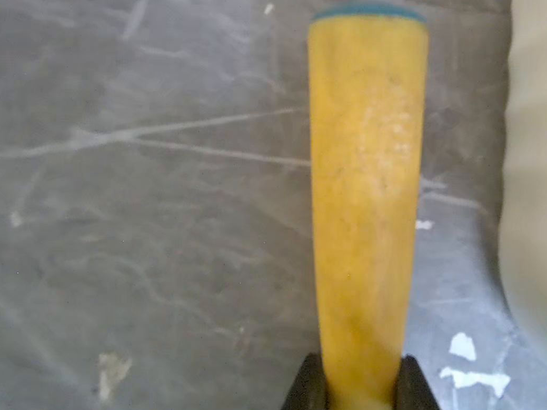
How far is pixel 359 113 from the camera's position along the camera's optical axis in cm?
6.5

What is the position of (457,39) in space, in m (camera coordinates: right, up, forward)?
(0.056, 0.048, 0.095)

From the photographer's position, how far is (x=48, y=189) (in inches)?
3.89

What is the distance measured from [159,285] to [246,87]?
2.09 inches

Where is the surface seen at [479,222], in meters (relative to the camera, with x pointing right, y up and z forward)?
(0.064, -0.006, 0.099)

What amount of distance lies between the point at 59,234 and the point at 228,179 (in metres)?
0.041

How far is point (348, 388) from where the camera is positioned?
0.259ft

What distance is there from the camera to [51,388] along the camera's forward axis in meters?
0.102

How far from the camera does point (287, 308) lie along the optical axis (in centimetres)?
10.1

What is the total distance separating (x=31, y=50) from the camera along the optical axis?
97mm

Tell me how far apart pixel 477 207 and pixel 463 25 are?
0.174 ft

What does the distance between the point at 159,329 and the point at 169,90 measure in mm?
57

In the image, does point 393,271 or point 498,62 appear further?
point 498,62

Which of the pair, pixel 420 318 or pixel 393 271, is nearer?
pixel 393 271

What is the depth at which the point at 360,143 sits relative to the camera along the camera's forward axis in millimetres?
66

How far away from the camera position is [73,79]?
0.097 meters

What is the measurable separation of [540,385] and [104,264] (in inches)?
5.23

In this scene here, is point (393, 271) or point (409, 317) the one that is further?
point (409, 317)

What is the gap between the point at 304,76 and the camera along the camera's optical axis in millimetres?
97

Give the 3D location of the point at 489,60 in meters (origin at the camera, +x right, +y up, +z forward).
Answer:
(0.067, 0.042, 0.096)

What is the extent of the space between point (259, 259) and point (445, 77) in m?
0.074
